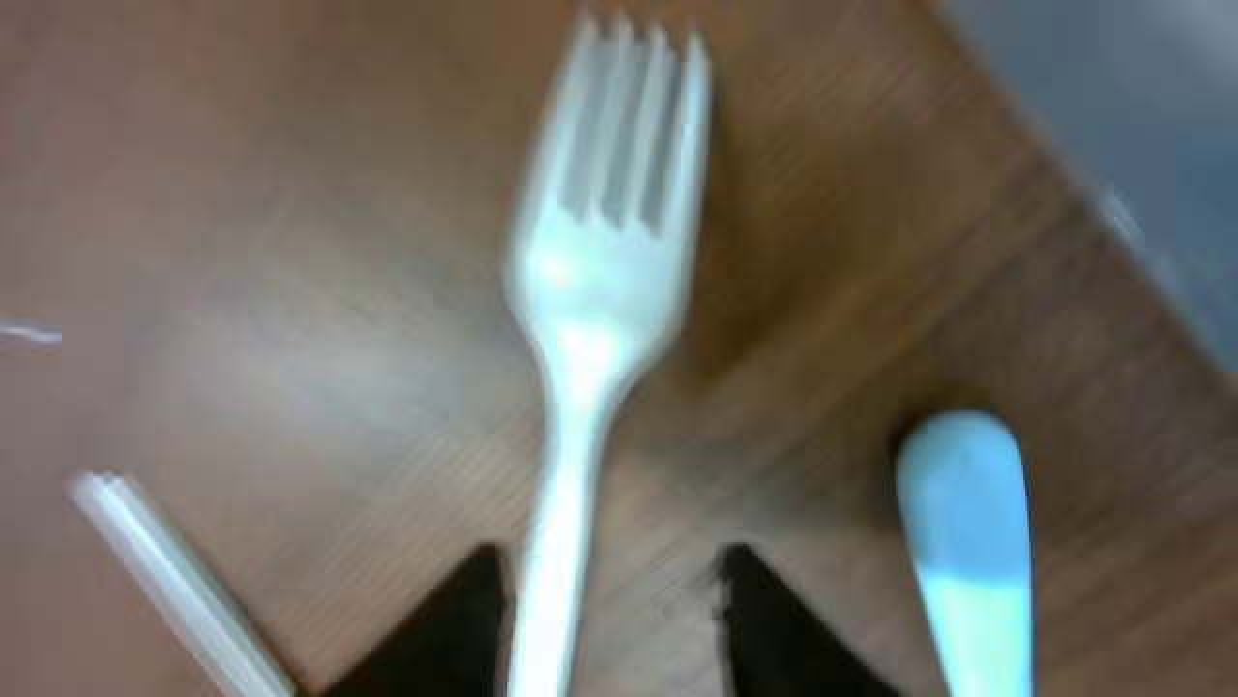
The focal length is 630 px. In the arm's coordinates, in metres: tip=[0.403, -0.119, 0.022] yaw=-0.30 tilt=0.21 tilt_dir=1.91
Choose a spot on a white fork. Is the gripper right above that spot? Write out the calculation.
White fork: pixel (596, 272)
Where the gripper would land: (635, 471)
Error right in the image ≈ -0.005 m
Error up in the image ≈ 0.043 m
Image right, in the arm's axes = (cos(yaw), sin(yaw)) = (cos(-0.30), sin(-0.30)) = (0.955, -0.296)
Image up, in the arm's axes = (-sin(yaw), cos(yaw)) = (0.296, 0.955)
Move = error right × image right + error up × image up = -0.005 × (0.955, -0.296) + 0.043 × (0.296, 0.955) = (0.008, 0.043) m
New position = tip + move = (0.403, -0.119) + (0.008, 0.043) = (0.411, -0.076) m
Distance to move = √(0.008² + 0.043²) = 0.044 m
Lined up (within 0.02 m)? 0.044 ≥ 0.02, so no
